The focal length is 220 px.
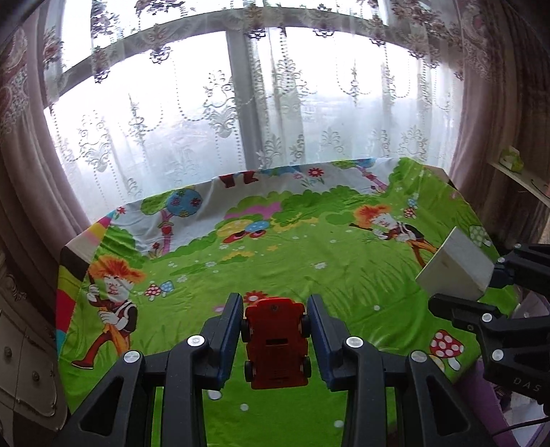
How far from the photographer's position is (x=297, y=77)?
0.540 metres

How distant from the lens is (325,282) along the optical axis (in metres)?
0.347

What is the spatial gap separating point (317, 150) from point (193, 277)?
0.519 meters

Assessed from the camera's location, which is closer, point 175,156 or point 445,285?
point 445,285

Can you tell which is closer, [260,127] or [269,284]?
[269,284]

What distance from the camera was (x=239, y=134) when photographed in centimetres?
63.2

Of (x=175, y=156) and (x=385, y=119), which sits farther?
(x=385, y=119)

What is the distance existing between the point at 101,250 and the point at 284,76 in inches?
24.99

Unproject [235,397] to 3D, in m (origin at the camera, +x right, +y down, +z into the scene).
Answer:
(-0.047, 0.205, 0.202)

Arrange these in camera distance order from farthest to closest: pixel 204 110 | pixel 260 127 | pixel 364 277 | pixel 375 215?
pixel 260 127 > pixel 204 110 > pixel 375 215 > pixel 364 277

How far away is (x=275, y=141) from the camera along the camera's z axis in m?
0.629

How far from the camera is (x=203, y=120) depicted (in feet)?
1.855

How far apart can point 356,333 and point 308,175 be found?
1.547 feet

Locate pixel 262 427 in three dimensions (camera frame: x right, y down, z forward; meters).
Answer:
(-0.014, 0.224, 0.169)

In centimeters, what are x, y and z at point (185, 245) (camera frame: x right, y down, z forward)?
(-20.3, 4.8, 47.3)

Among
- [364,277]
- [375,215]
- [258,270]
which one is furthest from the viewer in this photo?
[375,215]

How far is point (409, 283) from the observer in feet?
1.039

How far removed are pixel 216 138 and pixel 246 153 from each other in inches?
4.20

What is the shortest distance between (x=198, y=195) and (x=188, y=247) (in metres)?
0.169

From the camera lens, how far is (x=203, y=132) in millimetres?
588

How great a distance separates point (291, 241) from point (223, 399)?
31.5cm

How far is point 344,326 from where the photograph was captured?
0.088 m

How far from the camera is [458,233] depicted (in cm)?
11.4
